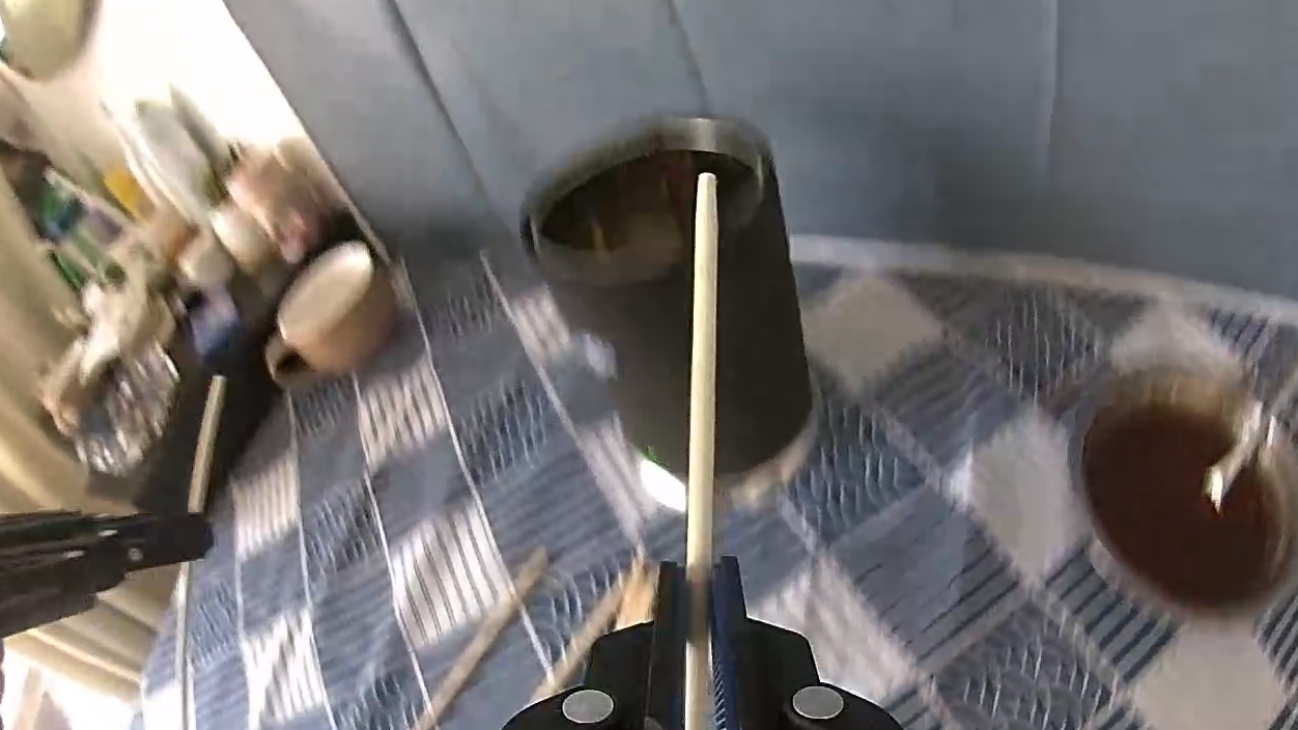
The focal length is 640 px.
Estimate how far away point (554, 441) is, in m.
0.393
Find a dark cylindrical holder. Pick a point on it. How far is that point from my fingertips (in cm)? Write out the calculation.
Where the fingertips would meet: pixel (689, 598), depth: about 12.9 cm
Dark cylindrical holder: pixel (608, 230), depth: about 29.1 cm
Ahead = object depth - fingertip depth = 29.1 - 12.9 = 16.2 cm
Right of the fingertips: about -3.7 cm
Down from the fingertips: about -12.7 cm
Distance = sqrt(ahead^2 + right^2 + down^2) = sqrt(16.2^2 + (-3.7)^2 + (-12.7)^2) = 20.9 cm
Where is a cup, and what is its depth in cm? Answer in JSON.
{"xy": [336, 314], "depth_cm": 43.5}
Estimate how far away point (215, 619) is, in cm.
37.6
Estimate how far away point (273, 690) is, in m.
0.331
